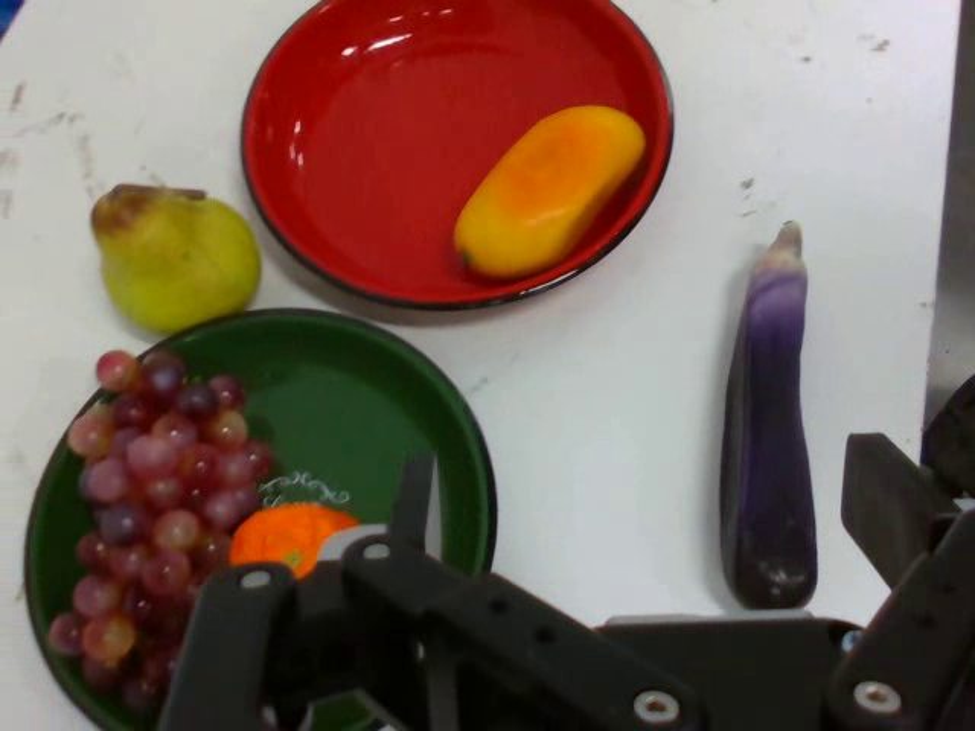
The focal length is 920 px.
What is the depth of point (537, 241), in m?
0.472
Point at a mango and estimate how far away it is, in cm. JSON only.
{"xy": [529, 212], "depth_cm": 46.8}
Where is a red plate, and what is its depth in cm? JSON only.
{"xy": [387, 105], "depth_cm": 55.7}
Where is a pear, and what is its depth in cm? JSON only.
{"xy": [180, 259], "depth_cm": 44.5}
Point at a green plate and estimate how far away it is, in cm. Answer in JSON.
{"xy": [346, 399], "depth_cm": 47.2}
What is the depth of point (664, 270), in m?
0.507
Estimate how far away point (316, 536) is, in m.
0.405
